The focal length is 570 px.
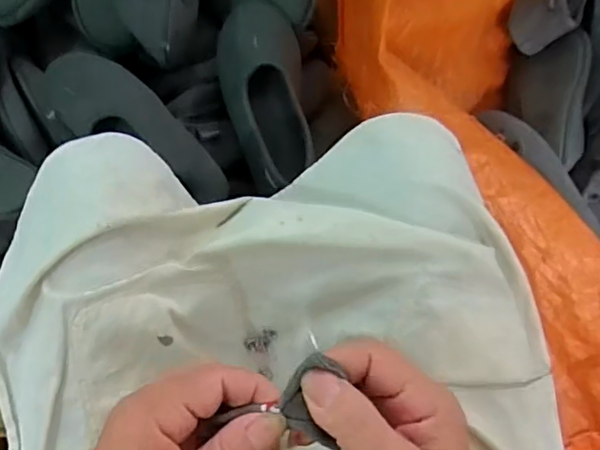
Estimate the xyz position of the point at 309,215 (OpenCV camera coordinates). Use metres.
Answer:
(0.006, -0.006, 0.398)

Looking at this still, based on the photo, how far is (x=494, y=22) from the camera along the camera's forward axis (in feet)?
2.65

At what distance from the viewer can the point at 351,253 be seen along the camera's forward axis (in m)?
0.39

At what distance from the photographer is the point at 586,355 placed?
699 millimetres

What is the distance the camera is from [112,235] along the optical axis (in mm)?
369

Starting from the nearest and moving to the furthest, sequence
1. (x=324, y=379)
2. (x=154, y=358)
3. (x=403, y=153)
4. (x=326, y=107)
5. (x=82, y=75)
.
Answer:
(x=324, y=379)
(x=154, y=358)
(x=403, y=153)
(x=82, y=75)
(x=326, y=107)

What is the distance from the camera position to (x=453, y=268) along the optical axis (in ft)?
1.26

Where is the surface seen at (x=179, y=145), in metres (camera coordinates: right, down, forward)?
(-0.130, -0.086, 0.605)

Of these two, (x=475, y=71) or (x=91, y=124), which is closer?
(x=91, y=124)

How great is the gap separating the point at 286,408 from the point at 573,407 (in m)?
0.59

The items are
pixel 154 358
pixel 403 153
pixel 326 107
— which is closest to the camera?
pixel 154 358

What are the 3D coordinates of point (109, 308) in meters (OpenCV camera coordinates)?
(-0.123, 0.054, 0.357)

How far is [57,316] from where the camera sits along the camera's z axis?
0.35m

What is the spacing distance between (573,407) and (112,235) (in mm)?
620

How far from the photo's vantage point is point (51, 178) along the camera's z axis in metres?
0.39

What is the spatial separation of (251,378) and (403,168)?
200mm

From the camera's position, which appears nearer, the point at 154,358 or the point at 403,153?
the point at 154,358

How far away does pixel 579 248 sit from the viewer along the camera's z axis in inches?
25.45

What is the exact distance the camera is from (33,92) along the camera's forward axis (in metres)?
0.62

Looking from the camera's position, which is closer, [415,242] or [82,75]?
[415,242]

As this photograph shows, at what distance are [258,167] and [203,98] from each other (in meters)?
0.11

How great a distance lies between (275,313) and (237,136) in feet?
0.99

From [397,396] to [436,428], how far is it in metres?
0.02
